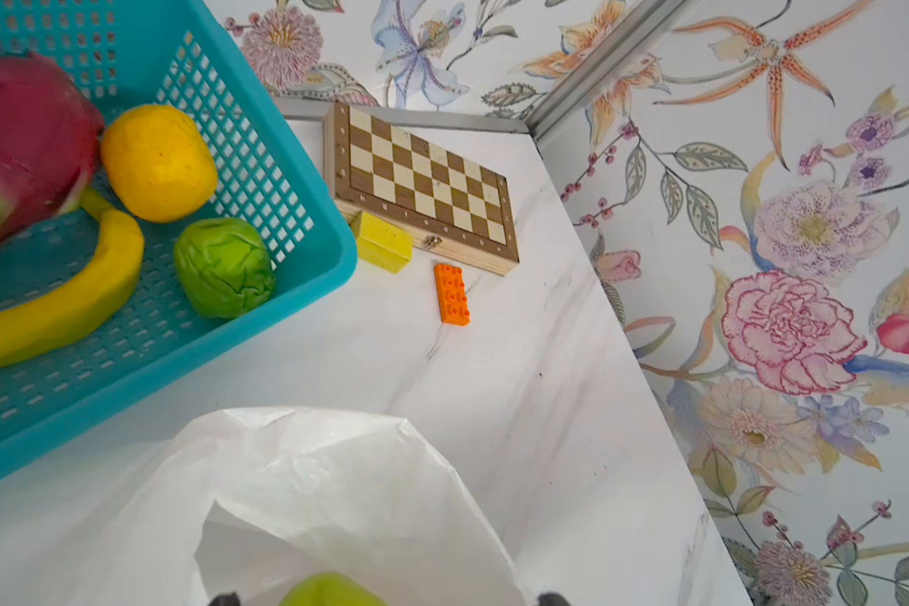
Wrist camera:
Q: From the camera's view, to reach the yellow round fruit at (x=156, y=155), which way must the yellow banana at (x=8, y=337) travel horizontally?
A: Right.
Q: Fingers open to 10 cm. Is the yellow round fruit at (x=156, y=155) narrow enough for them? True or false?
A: True.
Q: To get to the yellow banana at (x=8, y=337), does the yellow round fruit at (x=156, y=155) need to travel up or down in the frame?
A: Down.
